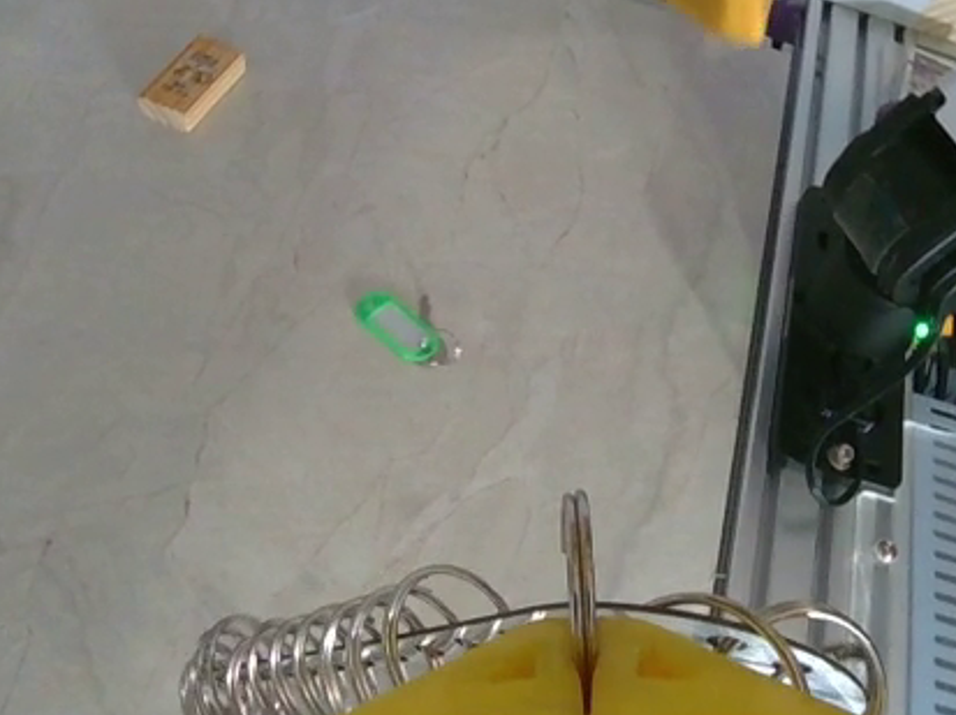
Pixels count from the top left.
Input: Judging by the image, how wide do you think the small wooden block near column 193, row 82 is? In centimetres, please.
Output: 3.6cm.
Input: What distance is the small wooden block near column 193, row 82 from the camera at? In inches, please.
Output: 20.0in.
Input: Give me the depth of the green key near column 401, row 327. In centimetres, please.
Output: 46.2cm.
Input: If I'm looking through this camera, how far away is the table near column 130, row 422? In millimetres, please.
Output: 407mm.
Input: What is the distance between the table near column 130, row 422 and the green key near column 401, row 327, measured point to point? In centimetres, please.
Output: 13.2cm.
